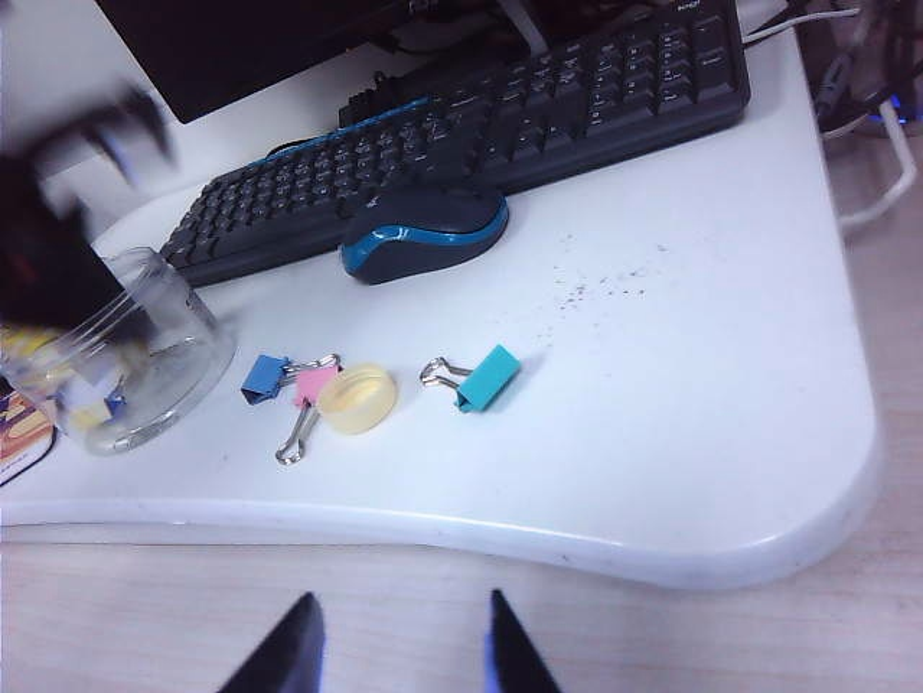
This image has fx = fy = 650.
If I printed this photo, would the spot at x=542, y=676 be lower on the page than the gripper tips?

yes

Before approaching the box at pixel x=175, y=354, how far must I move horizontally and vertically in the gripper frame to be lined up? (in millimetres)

165 mm left / 120 mm down

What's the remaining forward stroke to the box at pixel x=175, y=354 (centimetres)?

25.3 cm

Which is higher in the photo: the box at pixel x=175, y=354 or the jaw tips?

the box at pixel x=175, y=354

